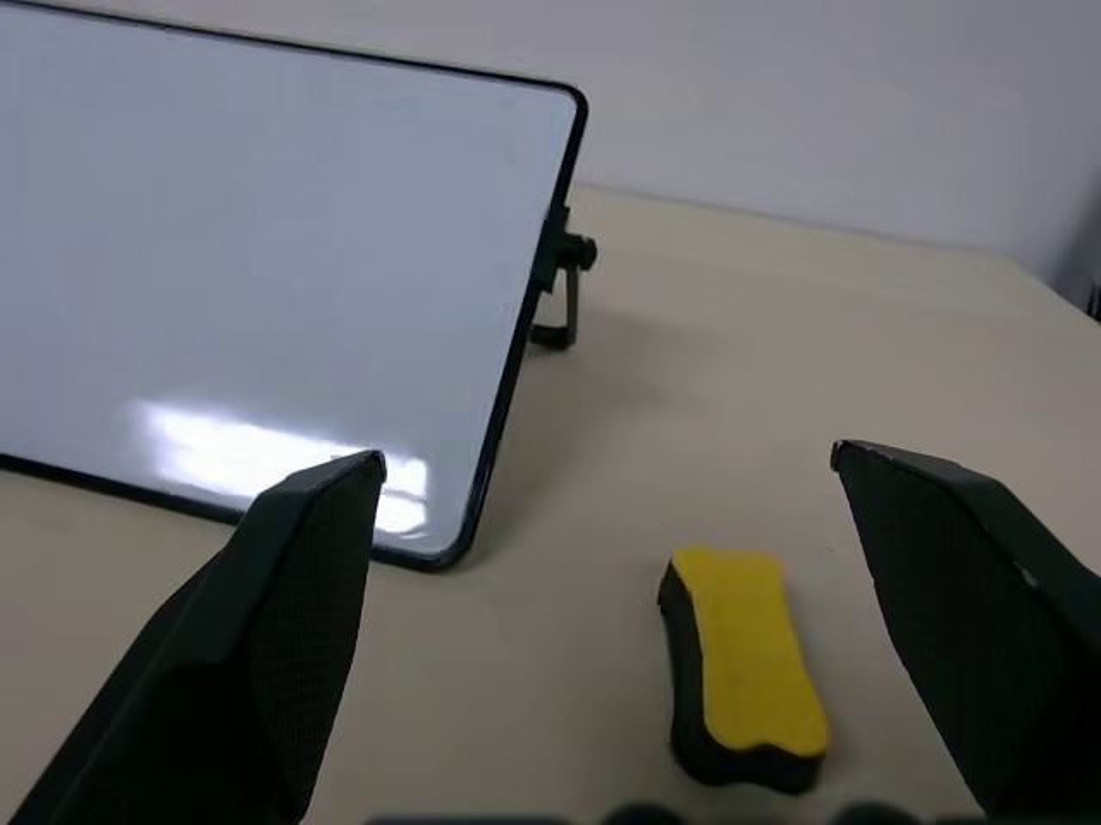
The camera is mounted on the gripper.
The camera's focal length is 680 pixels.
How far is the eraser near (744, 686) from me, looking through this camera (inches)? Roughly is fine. Looks like 7 inches.
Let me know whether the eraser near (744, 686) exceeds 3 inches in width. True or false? False
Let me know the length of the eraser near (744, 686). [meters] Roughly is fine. Estimated 0.07 meters.
